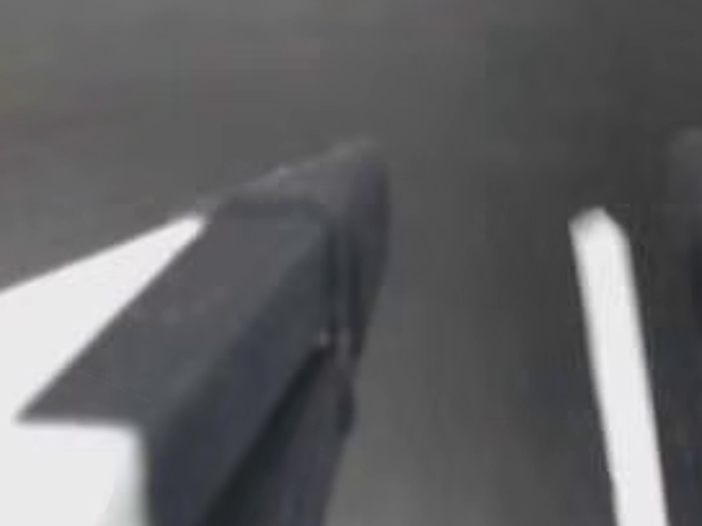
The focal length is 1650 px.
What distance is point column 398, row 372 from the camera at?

about 38 centimetres

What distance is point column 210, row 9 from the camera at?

about 47 centimetres

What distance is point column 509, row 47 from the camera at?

about 43 centimetres

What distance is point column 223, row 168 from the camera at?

about 44 centimetres

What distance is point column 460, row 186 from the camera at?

about 41 centimetres

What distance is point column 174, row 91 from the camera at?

about 46 centimetres

